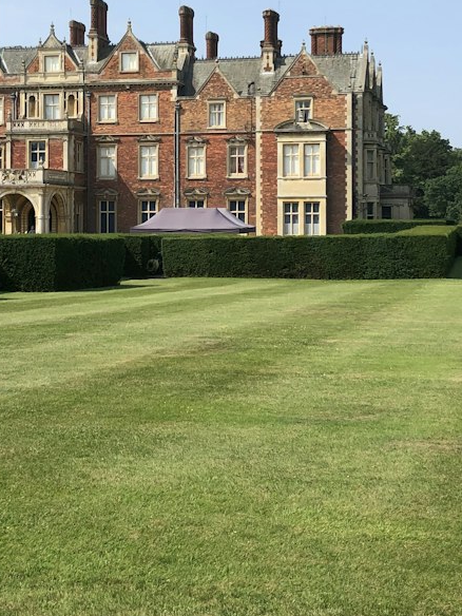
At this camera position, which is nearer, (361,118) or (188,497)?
(188,497)

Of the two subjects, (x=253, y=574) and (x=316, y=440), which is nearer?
(x=253, y=574)

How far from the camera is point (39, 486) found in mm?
7877

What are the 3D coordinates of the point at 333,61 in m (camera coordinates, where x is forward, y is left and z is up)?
(59.20, -5.78, 13.83)

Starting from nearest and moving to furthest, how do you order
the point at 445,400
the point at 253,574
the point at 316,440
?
the point at 253,574, the point at 316,440, the point at 445,400

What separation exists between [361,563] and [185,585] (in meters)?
1.09

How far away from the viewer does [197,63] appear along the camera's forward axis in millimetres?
62379

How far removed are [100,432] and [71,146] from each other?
51621 millimetres

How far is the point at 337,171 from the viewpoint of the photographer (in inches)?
2286

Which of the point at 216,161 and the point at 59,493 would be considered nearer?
the point at 59,493

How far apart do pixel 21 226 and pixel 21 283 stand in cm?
2679

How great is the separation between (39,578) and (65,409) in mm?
4759

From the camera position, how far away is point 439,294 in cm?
3025

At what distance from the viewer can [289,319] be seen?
21.4 m

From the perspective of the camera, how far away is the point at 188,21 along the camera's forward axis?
204 ft

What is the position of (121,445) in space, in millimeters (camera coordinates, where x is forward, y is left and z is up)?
(9211, 939, -1167)

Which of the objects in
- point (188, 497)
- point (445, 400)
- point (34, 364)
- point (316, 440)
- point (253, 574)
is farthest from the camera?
point (34, 364)

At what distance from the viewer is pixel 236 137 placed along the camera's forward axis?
59.7 meters

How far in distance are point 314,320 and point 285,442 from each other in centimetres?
1181

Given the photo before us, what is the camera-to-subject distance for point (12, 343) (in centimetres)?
1639

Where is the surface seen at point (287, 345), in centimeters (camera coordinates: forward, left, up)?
(1663, -86, -56)

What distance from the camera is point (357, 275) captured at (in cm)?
4026

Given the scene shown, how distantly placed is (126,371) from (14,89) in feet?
168
